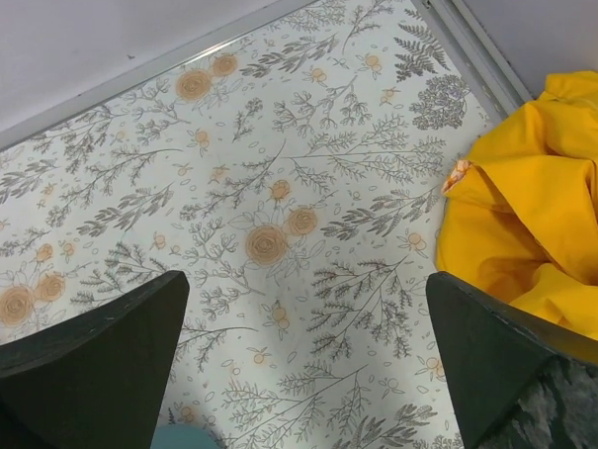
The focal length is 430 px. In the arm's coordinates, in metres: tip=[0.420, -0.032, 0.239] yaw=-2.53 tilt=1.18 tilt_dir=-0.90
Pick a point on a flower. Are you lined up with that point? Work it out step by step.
Flower: pixel (265, 240)
Where the gripper would land if it went straight down: (349, 330)
Gap right in the picture ≈ -0.076 m
Gap up in the picture ≈ 0.083 m
Picture right, in the arm's axes = (cos(yaw), sin(yaw)) = (cos(-2.53), sin(-2.53)) = (-0.819, -0.574)
Picture up, in the arm's axes = (-sin(yaw), cos(yaw)) = (0.574, -0.819)
Move = gap right × picture right + gap up × picture up = -0.076 × (-0.819, -0.574) + 0.083 × (0.574, -0.819) = (0.110, -0.024) m
Target = tip + move = (0.420, -0.032) + (0.110, -0.024) = (0.530, -0.056) m
Distance to move = √(0.110² + (-0.024)²) = 0.113 m
Lined up (within 0.02 m)? 0.113 ≥ 0.02, so no
